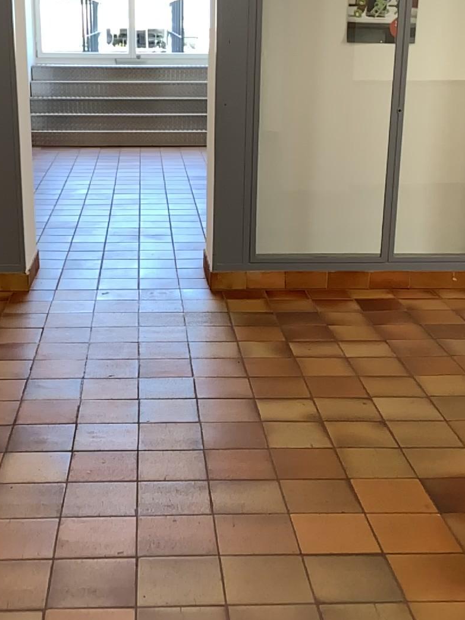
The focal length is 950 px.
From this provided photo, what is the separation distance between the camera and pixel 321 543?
300cm

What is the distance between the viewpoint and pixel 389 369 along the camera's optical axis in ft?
14.6

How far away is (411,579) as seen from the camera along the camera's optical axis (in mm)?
2823

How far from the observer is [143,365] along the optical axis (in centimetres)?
445

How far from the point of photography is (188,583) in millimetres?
2766

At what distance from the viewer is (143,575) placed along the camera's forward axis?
2800 mm

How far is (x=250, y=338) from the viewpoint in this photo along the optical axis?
483cm

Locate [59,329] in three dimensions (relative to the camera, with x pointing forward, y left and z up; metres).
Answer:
(4.90, 0.90, -0.10)

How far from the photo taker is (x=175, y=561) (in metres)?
2.87

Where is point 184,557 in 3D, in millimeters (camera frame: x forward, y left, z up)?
(2899, 148, -748)

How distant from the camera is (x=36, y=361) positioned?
4470 millimetres
